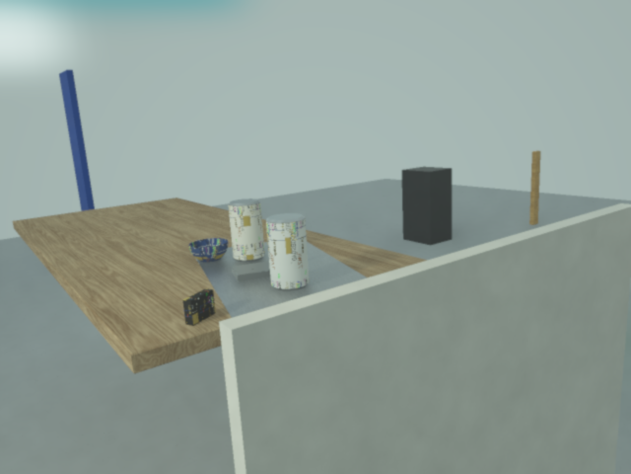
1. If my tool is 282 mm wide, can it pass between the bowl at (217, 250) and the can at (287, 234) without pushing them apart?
No
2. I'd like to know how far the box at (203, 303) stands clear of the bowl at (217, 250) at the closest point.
Approximately 279 mm
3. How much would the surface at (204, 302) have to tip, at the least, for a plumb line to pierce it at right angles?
Approximately 90°
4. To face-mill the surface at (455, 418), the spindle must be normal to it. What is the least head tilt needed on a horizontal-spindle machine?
Approximately 0°
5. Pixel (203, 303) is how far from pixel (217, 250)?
Approximately 313 mm
